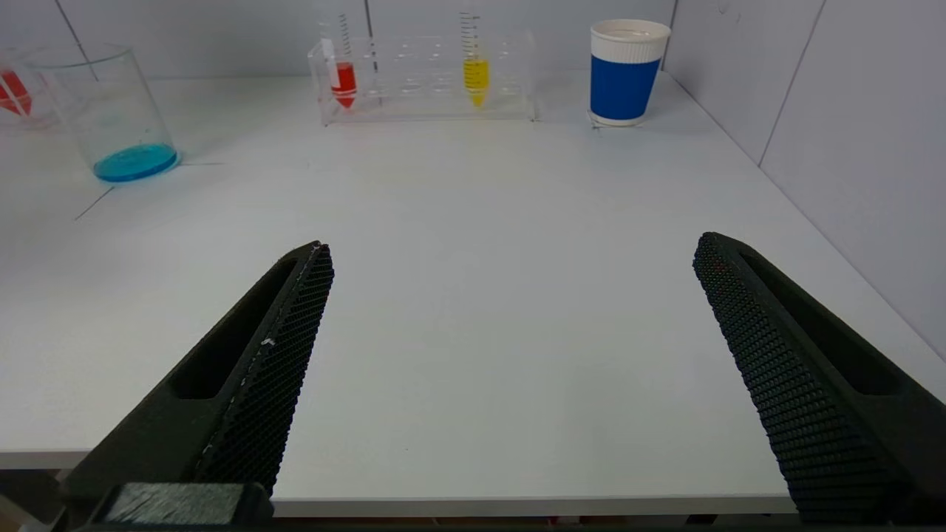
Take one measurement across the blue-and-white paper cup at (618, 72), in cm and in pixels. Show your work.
Actual size ≈ 6.3 cm
Opposite edges: (591, 72), (656, 73)
Size in pixels = √((656 − 591)² + (73 − 72)²) = 65 px
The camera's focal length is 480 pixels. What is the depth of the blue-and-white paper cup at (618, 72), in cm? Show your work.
Depth = focal length × actual size ÷ size in pixels = 480 × 6.3 ÷ 65 = 46.5 cm
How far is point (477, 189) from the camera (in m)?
0.418
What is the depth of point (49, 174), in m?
0.457
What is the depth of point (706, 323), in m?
0.290
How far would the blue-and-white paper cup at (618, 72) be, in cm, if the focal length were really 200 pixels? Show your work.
Depth = focal length × actual size ÷ size in pixels = 200 × 6.3 ÷ 65 = 19.4 cm
